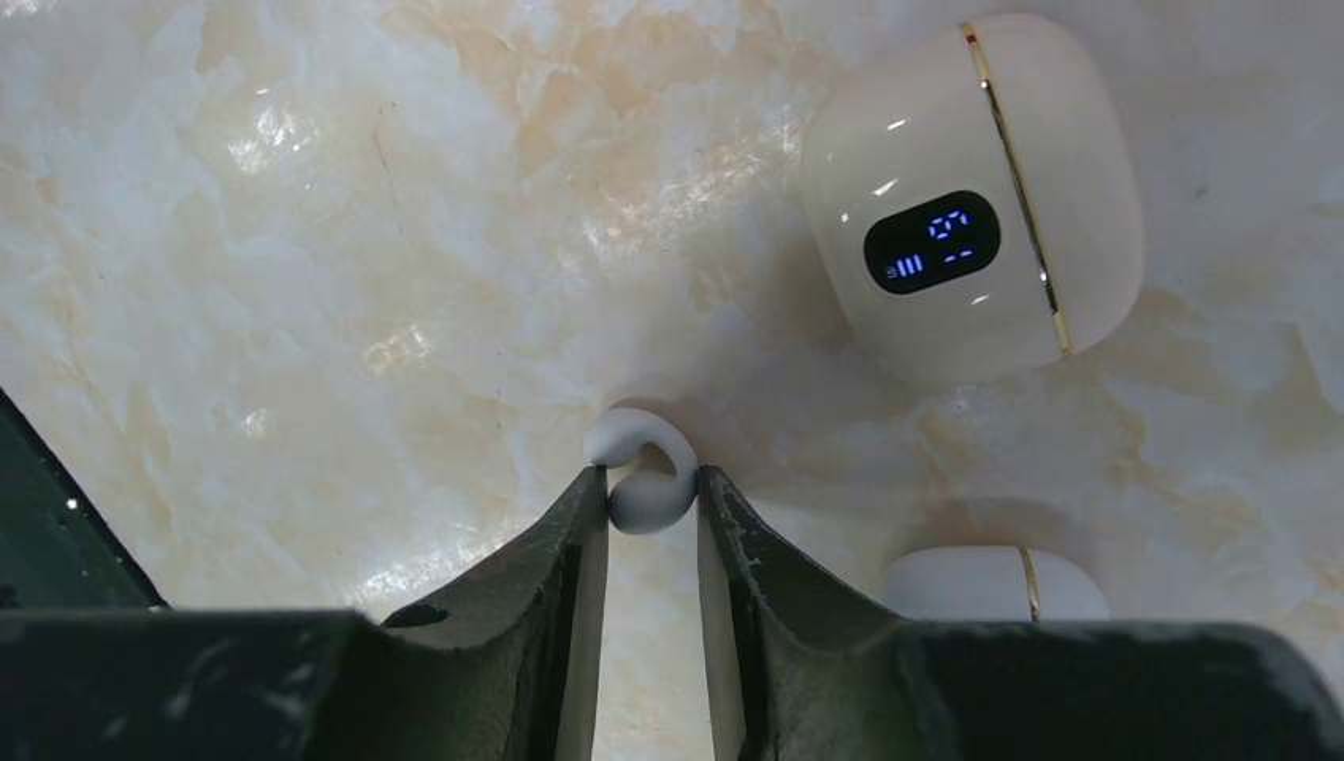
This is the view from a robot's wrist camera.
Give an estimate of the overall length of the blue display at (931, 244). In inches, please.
Roughly 0.7in.
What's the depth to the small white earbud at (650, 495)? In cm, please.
Roughly 14.9cm.
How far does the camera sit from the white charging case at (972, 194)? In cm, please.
Roughly 9.6cm.
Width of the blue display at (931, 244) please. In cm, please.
Roughly 1.2cm.
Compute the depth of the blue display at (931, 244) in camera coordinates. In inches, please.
Roughly 4.0in.
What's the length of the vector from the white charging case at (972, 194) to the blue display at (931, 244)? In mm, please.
Roughly 9mm.
